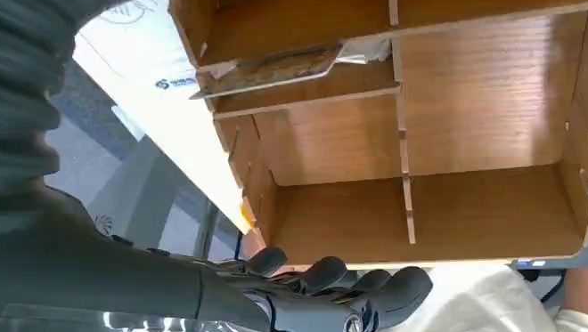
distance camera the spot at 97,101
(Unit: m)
It's roughly 1.555 meters from the lens.
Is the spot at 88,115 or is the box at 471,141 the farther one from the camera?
The farther one is the spot at 88,115.
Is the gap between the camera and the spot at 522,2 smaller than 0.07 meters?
no
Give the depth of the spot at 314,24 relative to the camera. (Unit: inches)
Estimated at 7.3 inches.
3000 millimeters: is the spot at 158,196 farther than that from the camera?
no
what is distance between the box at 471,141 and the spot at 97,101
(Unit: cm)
160.1 centimeters or so.
